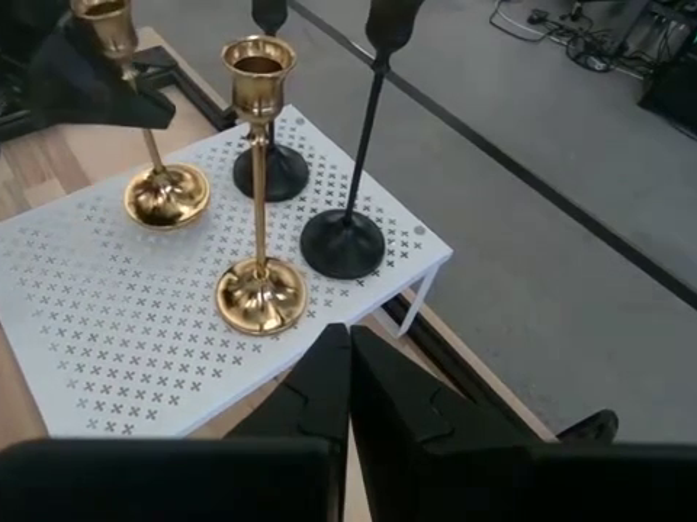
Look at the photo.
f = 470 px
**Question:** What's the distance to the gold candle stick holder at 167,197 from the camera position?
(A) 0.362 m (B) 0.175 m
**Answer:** (A)

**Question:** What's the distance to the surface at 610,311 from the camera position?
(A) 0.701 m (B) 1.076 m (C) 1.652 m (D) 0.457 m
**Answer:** (C)

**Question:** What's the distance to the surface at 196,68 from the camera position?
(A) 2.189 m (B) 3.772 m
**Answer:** (A)

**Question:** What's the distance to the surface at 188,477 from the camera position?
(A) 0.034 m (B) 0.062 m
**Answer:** (A)

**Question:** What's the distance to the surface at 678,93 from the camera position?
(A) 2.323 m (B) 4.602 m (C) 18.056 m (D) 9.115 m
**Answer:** (A)

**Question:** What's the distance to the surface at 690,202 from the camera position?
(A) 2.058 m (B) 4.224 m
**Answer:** (A)

